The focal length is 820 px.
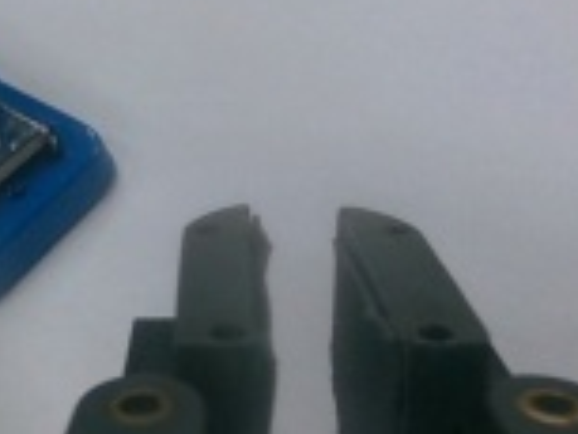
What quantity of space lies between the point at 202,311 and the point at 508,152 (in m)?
0.116

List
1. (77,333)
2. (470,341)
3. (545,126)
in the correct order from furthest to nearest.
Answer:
(545,126) → (77,333) → (470,341)

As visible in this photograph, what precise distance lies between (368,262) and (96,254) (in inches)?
3.49

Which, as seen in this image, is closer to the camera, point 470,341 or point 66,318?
point 470,341

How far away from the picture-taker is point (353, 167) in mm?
180

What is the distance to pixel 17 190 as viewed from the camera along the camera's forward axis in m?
0.158

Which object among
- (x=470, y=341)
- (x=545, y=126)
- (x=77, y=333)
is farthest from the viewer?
(x=545, y=126)

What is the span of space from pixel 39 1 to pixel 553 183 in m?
0.143

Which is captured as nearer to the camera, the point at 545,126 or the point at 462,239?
the point at 462,239

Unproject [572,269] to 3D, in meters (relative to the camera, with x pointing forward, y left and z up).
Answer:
(0.162, -0.054, -0.010)

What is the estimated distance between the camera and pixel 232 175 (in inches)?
7.05

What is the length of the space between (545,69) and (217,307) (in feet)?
0.472

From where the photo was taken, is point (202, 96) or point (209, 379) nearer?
point (209, 379)

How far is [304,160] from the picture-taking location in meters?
0.182

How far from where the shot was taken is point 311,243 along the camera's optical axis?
0.166 meters

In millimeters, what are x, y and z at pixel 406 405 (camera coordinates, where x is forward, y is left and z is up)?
(74, -10, -17)

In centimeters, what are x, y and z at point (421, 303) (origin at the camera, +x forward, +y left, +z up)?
(8.0, -1.3, -0.8)

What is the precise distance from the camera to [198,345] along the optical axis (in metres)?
0.080

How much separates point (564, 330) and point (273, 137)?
0.243ft

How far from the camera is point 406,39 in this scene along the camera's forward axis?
0.211 m

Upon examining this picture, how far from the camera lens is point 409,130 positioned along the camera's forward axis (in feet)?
0.620

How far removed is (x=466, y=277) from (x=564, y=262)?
0.020 m

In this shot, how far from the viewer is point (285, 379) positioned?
145 millimetres
